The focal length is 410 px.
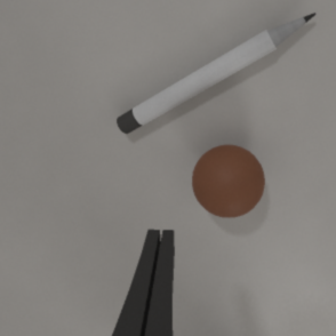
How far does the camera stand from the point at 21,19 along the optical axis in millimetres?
223

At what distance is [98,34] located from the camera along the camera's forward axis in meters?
0.22

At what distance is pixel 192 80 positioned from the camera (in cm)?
22.1

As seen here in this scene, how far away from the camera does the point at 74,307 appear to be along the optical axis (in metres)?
0.35

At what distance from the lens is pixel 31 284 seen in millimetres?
337

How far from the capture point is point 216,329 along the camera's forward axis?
34.7cm

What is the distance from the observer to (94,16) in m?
0.22

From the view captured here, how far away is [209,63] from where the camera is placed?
0.22 m
